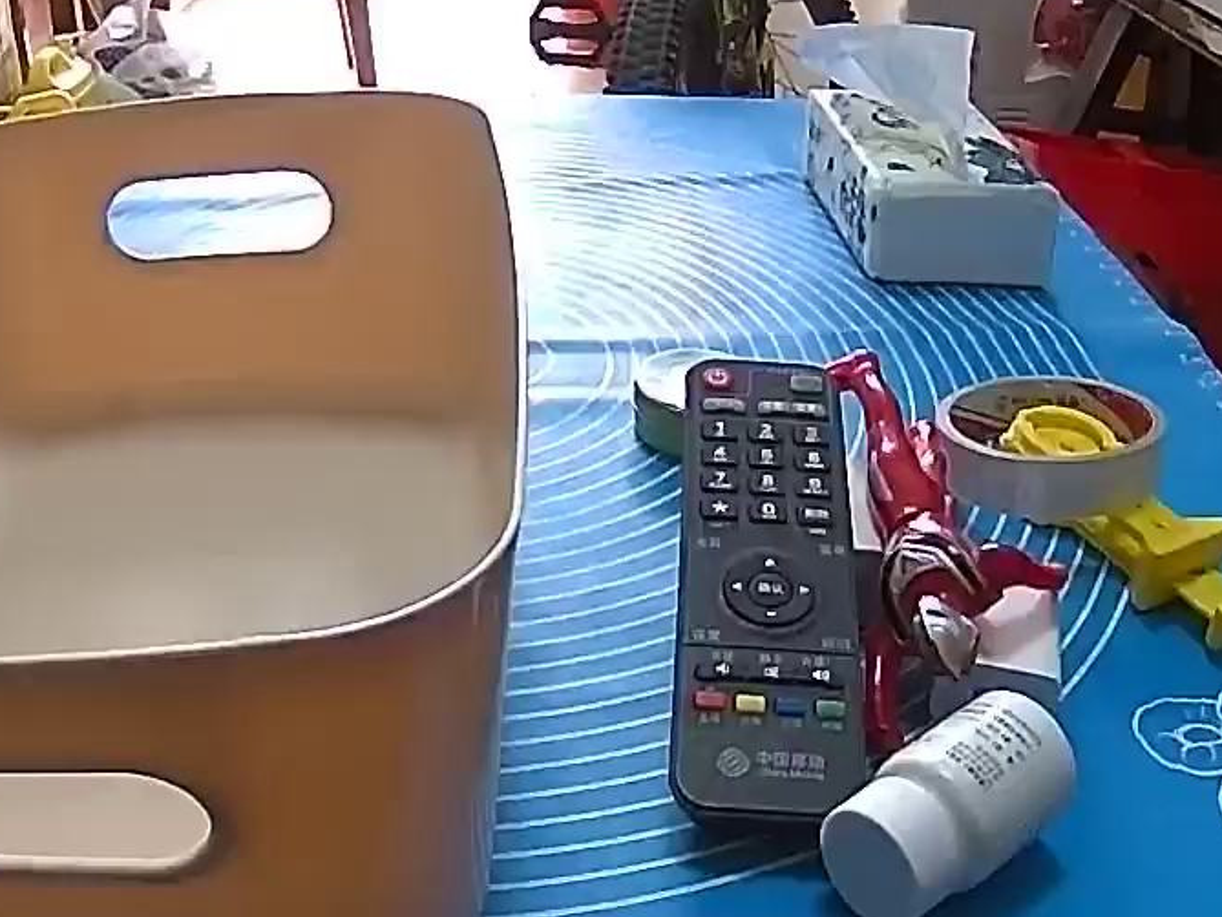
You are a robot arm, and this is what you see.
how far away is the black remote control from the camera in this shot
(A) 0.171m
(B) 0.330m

(B)

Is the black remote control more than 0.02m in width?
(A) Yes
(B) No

(A)

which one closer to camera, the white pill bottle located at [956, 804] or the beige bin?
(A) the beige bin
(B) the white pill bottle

(B)

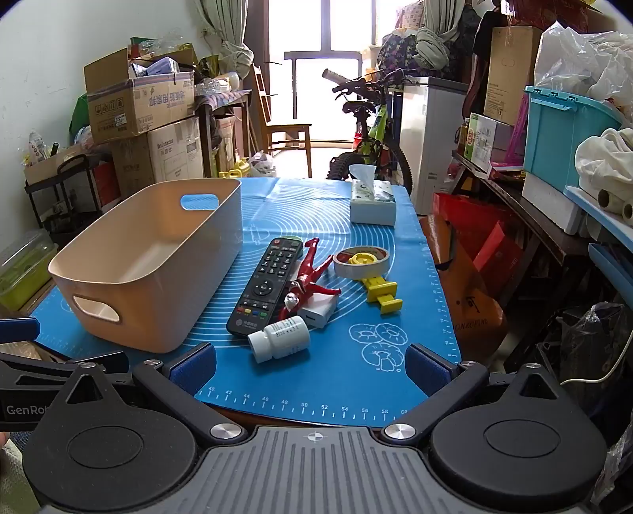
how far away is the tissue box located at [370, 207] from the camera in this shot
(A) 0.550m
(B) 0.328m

(A)

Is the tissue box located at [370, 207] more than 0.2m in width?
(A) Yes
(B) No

(B)

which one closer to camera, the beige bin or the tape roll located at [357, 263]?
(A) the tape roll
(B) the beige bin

(B)

